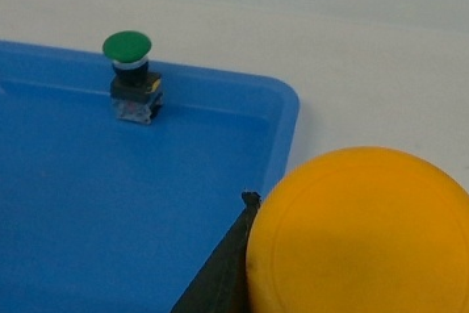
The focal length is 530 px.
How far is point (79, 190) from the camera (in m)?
0.402
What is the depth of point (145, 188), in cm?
40.6
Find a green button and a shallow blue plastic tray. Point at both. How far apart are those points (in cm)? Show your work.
Green button: at (126, 46), depth ≈ 41.7 cm
Shallow blue plastic tray: at (88, 215), depth ≈ 38.5 cm
Gap in the image plane ≈ 12.8 cm
Depth gap = 41.7 - 38.5 = 3.2 cm
Total distance = sqrt(gap in the image plane^2 + depth gap^2) = sqrt(12.8^2 + 3.2^2) = 13.2 cm
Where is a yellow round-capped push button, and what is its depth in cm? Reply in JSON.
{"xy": [375, 258], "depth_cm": 7.5}
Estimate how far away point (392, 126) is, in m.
0.479
